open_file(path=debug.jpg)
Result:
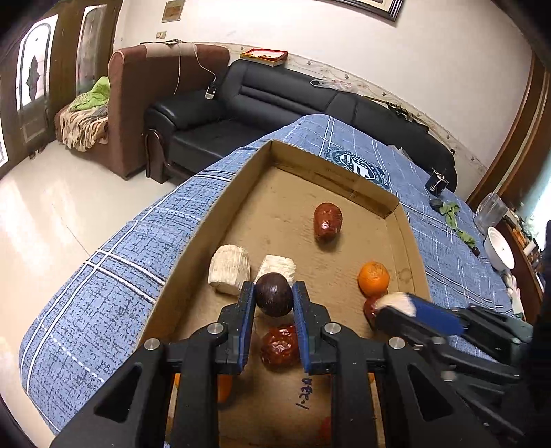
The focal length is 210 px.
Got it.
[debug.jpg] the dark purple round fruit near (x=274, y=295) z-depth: 11 cm
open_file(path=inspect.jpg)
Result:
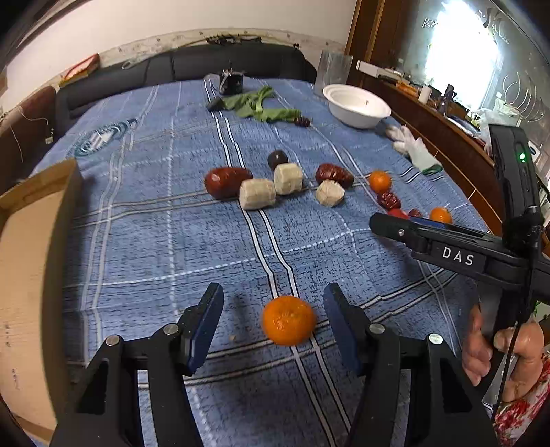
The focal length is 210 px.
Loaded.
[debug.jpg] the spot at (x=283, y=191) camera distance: 25 cm
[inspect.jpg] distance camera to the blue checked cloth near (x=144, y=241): 16 cm
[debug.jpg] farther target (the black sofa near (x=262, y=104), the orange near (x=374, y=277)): The black sofa
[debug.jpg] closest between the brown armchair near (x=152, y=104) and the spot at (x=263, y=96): The brown armchair near (x=152, y=104)
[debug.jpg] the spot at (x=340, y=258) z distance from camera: 20 cm
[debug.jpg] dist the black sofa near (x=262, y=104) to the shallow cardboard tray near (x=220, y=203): 136 cm
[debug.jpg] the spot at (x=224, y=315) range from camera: 9 cm
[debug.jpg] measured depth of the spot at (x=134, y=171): 125 cm
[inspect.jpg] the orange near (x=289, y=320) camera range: 12 cm
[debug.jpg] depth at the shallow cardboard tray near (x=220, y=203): 16 cm
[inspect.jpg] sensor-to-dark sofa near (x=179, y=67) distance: 85 cm
